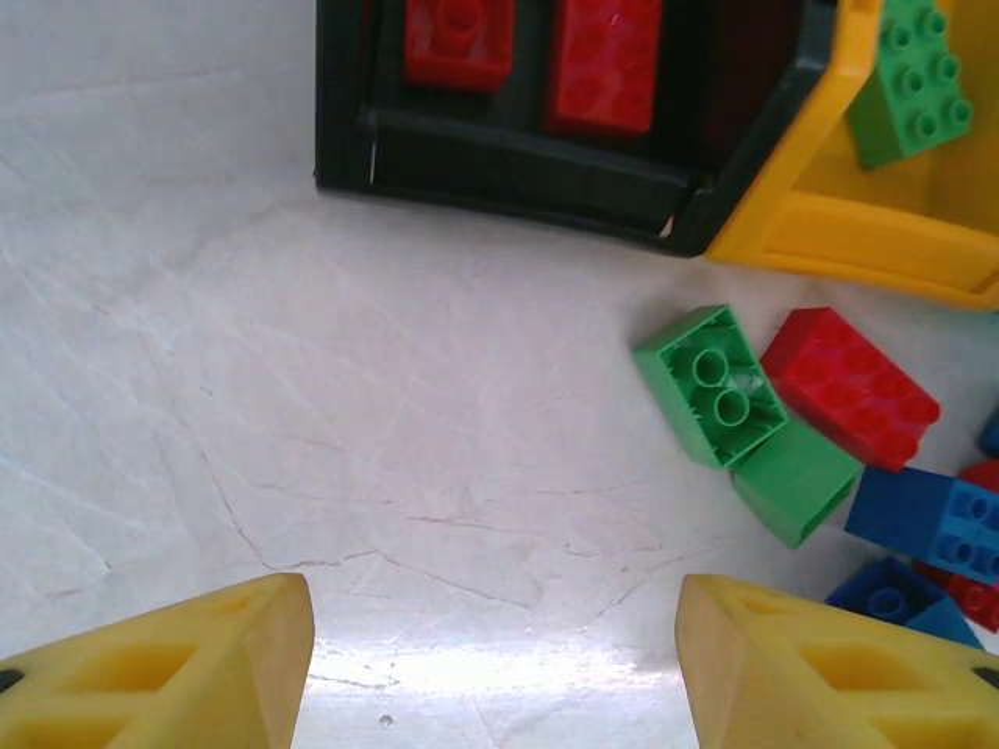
1. Which half, top or bottom, does the green brick at (x=706, y=378) occupy after the frame is given a three-quarter turn clockwise?
top
2. On a mirror-reversed display of this view, which side of the green brick at (x=706, y=378) would the blue lego at (x=934, y=518) show up on, right or left?
left
3. Sweeping your gaze up the frame from its lower edge, which would you notice first, the blue lego at (x=934, y=518) or the green brick at (x=706, y=378)?
the blue lego
